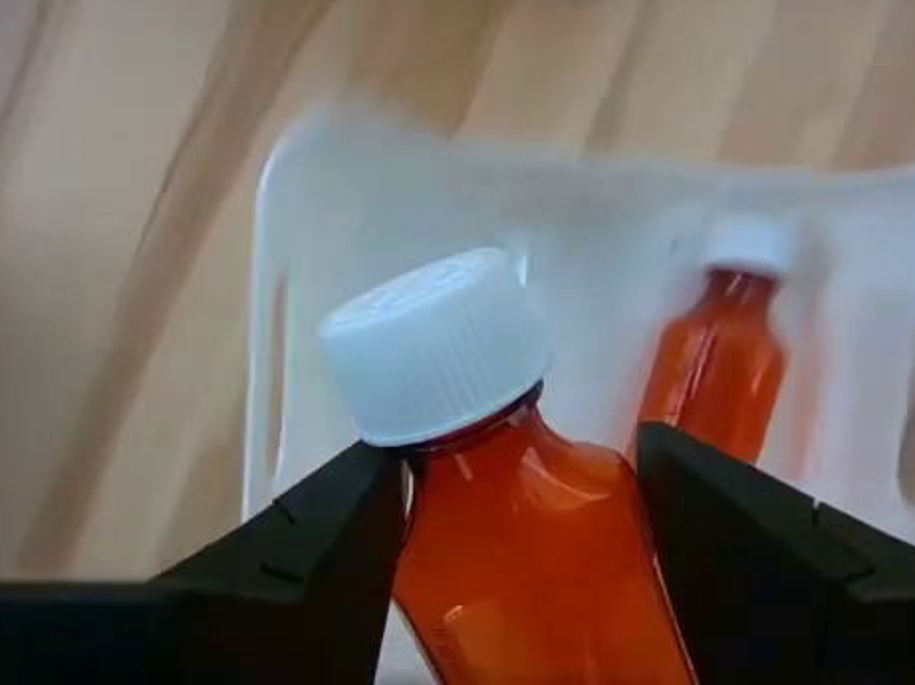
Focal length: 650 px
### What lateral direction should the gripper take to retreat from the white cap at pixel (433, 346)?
right

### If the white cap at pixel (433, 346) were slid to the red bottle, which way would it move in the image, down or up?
down

